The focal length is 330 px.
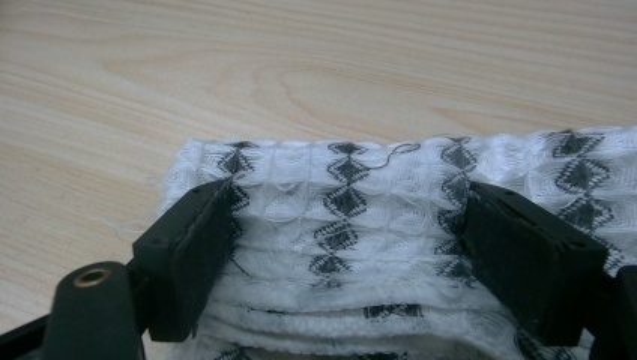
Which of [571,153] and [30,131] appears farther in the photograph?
[30,131]

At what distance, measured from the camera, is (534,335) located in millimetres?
64

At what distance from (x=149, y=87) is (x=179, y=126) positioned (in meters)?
0.030

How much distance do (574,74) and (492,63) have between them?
3.7 cm

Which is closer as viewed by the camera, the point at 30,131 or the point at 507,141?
the point at 507,141

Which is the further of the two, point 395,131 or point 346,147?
point 395,131

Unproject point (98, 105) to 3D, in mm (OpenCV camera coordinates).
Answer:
(-98, -33, 144)

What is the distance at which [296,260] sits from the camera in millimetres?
85

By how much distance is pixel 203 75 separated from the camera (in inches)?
5.99

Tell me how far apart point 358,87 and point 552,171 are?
0.278 feet

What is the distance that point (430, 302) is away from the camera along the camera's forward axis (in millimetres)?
76

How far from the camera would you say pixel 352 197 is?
0.087 m

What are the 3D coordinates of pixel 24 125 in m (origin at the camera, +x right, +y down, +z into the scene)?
(-0.126, -0.023, 0.139)

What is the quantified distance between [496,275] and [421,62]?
0.370ft

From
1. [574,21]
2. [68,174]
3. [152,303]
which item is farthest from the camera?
[574,21]

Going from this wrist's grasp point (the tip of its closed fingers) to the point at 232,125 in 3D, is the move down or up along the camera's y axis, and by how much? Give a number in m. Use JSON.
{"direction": "up", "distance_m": 0.029}

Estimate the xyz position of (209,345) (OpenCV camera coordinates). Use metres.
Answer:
(-0.027, 0.041, 0.081)

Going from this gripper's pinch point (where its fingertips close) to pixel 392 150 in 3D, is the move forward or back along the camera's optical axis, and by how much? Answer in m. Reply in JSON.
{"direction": "back", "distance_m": 0.022}

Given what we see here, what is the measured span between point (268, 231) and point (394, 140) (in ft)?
0.227

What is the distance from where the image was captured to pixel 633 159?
80 millimetres

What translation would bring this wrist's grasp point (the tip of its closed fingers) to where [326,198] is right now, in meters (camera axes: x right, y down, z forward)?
(-0.006, -0.001, -0.025)

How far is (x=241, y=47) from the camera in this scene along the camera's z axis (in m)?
0.162

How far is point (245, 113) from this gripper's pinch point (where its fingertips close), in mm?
60

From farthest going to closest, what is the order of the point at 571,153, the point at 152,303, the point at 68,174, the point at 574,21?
the point at 574,21 > the point at 68,174 > the point at 571,153 > the point at 152,303

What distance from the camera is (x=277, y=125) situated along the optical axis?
13.6 cm

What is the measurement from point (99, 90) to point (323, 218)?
0.130m

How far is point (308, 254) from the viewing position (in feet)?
0.280
